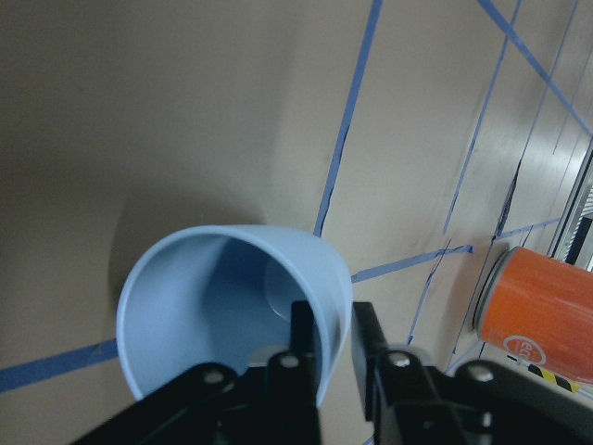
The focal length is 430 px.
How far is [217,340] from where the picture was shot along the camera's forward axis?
0.198 m

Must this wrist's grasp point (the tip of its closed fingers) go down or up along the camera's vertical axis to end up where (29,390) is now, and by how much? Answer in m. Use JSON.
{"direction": "down", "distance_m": 0.027}

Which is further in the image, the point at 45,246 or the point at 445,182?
the point at 445,182

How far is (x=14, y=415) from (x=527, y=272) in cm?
72.3

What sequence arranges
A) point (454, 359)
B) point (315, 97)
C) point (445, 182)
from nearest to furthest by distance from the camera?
point (315, 97), point (445, 182), point (454, 359)

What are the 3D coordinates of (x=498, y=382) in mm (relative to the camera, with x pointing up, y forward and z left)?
(-38, 101, -45)

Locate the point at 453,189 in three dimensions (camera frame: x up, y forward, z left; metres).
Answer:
(0.033, 0.456, -0.157)

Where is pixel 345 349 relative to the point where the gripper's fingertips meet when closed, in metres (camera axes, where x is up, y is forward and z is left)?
(-0.074, 0.220, -0.024)

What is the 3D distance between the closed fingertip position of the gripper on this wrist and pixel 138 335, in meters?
0.073

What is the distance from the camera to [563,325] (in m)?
0.647

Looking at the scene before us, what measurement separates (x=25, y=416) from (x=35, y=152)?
105 millimetres

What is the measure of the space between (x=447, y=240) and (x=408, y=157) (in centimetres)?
18.6

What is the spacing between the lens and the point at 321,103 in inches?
9.54

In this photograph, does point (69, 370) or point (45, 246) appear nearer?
point (45, 246)

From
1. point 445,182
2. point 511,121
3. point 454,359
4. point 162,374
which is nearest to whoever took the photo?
point 162,374

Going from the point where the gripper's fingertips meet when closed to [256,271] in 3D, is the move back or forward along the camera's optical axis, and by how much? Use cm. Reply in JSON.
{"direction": "forward", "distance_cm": 7.4}

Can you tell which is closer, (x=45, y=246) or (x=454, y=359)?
(x=45, y=246)

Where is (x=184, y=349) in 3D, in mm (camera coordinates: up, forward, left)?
(-53, 180, 50)

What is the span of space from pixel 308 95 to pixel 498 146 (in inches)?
14.98

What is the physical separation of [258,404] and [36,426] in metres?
0.139

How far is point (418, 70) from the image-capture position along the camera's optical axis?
31.4cm

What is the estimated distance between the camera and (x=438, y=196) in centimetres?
42.9

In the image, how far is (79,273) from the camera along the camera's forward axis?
166 mm

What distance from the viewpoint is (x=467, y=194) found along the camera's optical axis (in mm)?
494

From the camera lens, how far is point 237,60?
18.9 cm

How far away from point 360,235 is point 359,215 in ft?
0.065

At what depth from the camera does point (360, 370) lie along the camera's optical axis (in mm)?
136
